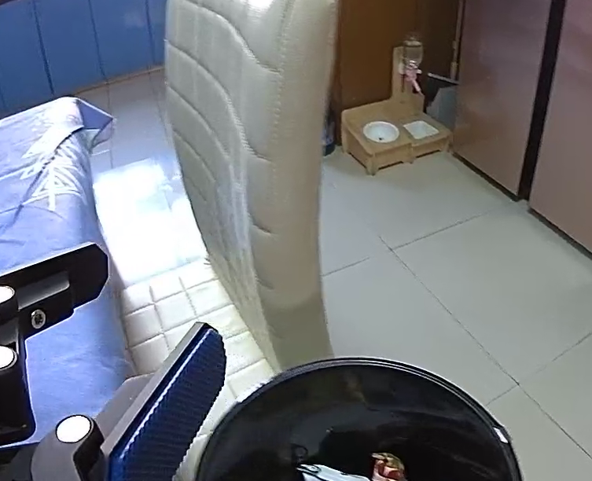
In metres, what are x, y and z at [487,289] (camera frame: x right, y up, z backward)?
(0.539, -0.146, -1.300)

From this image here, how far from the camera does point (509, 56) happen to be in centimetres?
135.8

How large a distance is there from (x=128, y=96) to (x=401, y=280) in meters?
2.165

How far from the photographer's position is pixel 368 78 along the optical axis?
1854 mm

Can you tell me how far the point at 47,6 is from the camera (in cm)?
251.1

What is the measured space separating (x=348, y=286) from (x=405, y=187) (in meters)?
0.536

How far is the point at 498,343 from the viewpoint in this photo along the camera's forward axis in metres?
1.153

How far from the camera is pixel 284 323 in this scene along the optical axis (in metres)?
0.447

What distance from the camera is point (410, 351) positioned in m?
1.184

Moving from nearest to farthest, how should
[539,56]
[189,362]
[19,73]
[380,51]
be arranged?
[189,362], [539,56], [380,51], [19,73]

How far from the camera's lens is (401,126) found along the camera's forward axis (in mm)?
1869

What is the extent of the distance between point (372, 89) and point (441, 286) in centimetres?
93.6

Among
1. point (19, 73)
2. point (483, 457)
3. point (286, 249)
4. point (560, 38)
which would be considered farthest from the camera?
point (19, 73)

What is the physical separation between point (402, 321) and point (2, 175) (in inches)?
40.36

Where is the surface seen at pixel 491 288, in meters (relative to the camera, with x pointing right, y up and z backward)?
(0.553, -0.143, -1.303)

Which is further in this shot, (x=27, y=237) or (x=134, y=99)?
(x=134, y=99)

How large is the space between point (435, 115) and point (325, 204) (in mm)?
661

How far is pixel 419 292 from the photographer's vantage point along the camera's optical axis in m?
1.331

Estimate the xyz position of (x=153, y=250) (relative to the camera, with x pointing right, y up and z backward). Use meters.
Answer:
(-0.496, -0.039, -1.633)

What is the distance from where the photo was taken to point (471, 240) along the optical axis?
1.471 meters

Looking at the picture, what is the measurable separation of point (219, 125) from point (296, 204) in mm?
163

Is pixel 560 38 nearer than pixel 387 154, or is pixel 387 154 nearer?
pixel 560 38

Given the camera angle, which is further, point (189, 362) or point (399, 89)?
point (399, 89)
